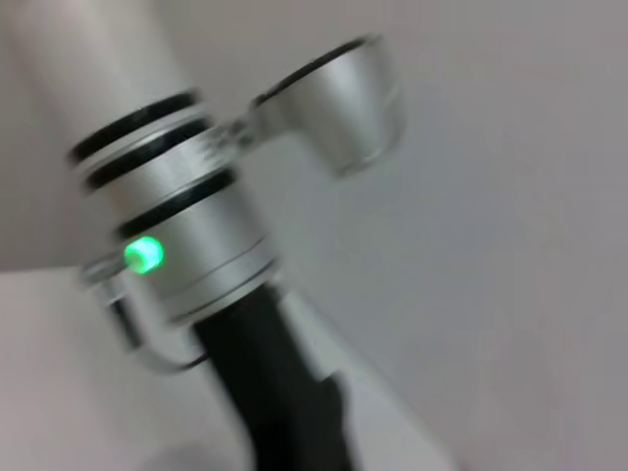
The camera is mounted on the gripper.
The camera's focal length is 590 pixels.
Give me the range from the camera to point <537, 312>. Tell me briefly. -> Estimated at 0.428 m.
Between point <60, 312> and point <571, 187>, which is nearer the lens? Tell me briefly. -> Pretty sure it's point <571, 187>.
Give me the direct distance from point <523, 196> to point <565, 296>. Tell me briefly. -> Close to 0.077 m.
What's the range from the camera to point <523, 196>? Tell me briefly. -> About 0.435 m.
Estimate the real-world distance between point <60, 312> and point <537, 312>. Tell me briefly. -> Close to 0.431 m.
